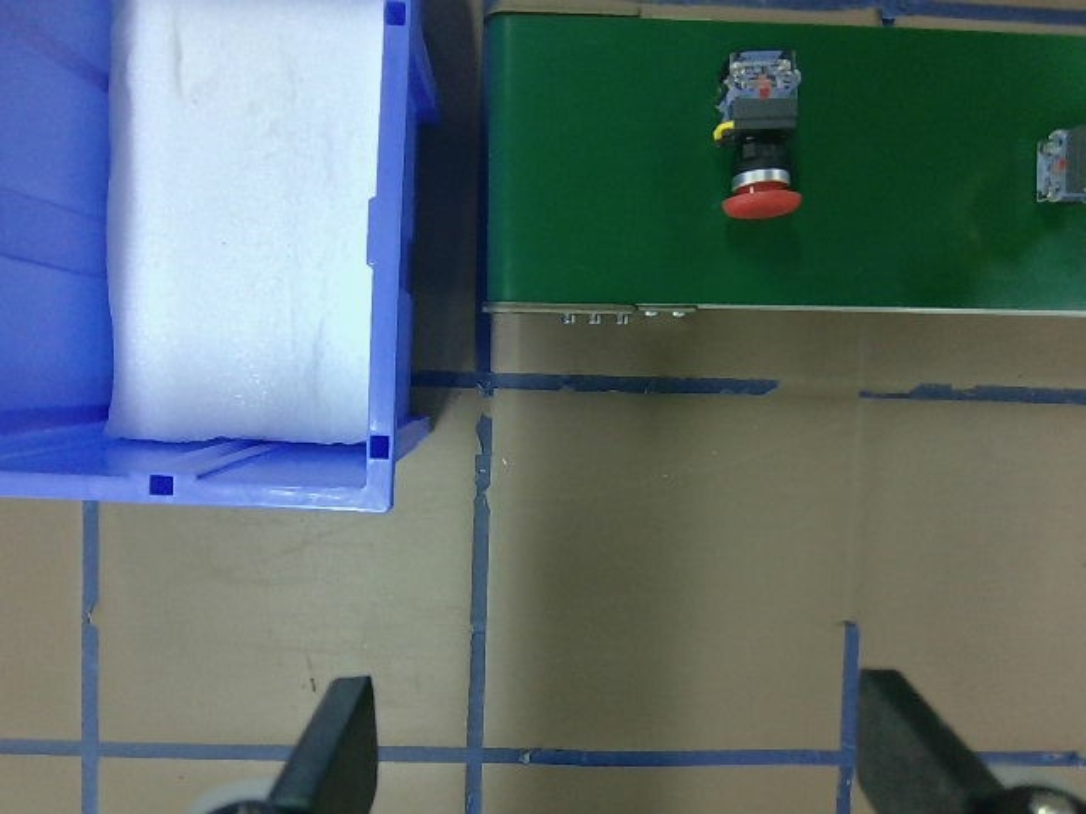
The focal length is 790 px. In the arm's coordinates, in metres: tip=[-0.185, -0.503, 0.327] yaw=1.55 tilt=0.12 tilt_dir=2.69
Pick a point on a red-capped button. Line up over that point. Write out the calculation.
Red-capped button: pixel (762, 202)
Spot straight below the gripper: (547, 498)
Error right in the picture ≈ 0.107 m
Error up in the picture ≈ 0.157 m
Picture right, in the arm's axes = (cos(yaw), sin(yaw)) = (cos(1.55), sin(1.55)) = (0.021, 1.000)
Picture up, in the arm's axes = (-sin(yaw), cos(yaw)) = (-1.000, 0.021)
Move = error right × picture right + error up × picture up = 0.107 × (0.021, 1.000) + 0.157 × (-1.000, 0.021) = (-0.155, 0.110) m
New position = tip + move = (-0.185, -0.503) + (-0.155, 0.110) = (-0.340, -0.393) m
Distance to move = √((-0.155)² + 0.110²) = 0.190 m
Lined up already (within 0.02 m)? 0.190 ≥ 0.02, so no
